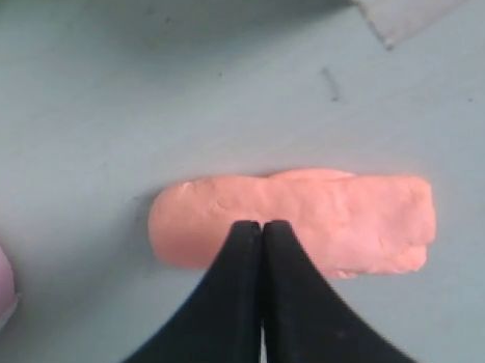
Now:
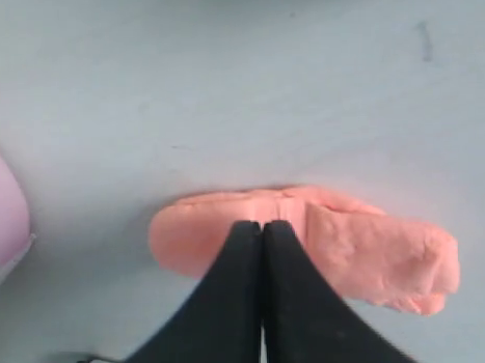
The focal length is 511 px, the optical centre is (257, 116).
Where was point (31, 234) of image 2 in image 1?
[17, 293]
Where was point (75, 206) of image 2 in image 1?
[53, 263]
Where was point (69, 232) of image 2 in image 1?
[50, 288]
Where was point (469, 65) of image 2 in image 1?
[369, 101]
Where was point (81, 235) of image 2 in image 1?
[62, 290]
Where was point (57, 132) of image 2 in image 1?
[31, 196]
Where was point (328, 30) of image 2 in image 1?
[250, 84]
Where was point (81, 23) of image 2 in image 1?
[43, 99]
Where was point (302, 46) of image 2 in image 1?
[231, 99]
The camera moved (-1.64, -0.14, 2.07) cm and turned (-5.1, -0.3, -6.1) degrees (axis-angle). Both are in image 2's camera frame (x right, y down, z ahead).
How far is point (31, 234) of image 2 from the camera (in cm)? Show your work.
Same point in image 1: (17, 293)
Lens distortion: small
Corrected for the turn = (17, 293) rotated by (5.1, 0.3, 6.1) degrees = (11, 218)
Disparity in x = 11 - 31 = -20 px
Pixels from centre = 11 - 257 = -246 px
Depth = (focal length * move right - pixels from centre * move ahead) / disparity = (511 * (-1.64) - (-246) * 2.07) / (-20) = (-838.04 - (-509.22)) / (-20) = -328.82 / (-20) = 16.4 cm
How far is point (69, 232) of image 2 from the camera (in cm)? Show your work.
Same point in image 1: (50, 288)
Lens distortion: small
Corrected for the turn = (50, 288) rotated by (5.1, 0.3, 6.1) degrees = (44, 217)
Disparity in x = 44 - 69 = -25 px
Pixels from centre = 44 - 257 = -213 px
Depth = (focal length * move right - pixels from centre * move ahead) / disparity = (511 * (-1.64) - (-213) * 2.07) / (-25) = (-838.04 - (-440.91)) / (-25) = -397.13 / (-25) = 15.9 cm
